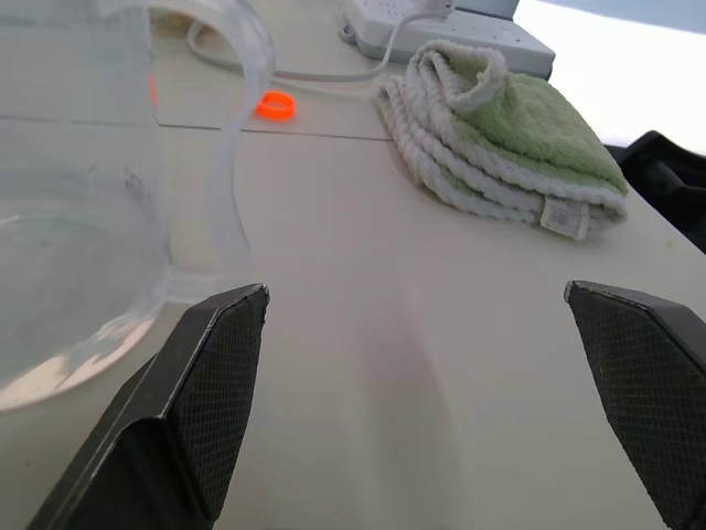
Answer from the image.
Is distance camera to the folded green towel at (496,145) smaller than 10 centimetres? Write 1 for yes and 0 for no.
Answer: 0
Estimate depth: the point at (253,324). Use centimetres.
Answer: Around 9.0 centimetres
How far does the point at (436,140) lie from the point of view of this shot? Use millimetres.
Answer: Around 233 millimetres
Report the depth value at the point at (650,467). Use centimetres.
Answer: Around 7.2 centimetres
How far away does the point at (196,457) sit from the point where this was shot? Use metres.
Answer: Around 0.062 metres
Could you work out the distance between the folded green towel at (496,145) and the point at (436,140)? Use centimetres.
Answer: Around 3.3 centimetres
